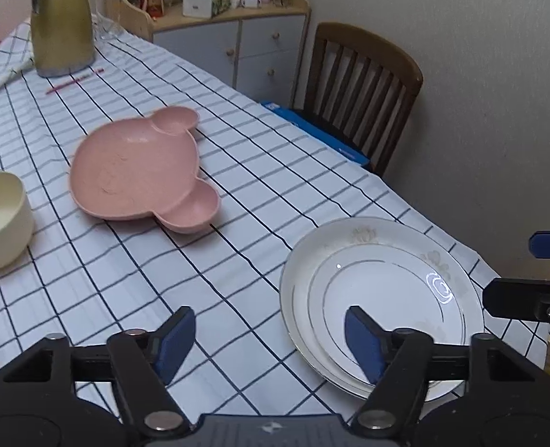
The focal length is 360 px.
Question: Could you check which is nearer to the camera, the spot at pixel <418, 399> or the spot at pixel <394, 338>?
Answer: the spot at pixel <418, 399>

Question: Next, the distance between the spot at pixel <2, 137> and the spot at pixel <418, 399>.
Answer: 24.9 inches

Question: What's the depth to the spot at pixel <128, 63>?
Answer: 26.0 inches

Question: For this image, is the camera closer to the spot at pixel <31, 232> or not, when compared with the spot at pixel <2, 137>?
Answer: yes

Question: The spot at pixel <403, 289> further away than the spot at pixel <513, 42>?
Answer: no

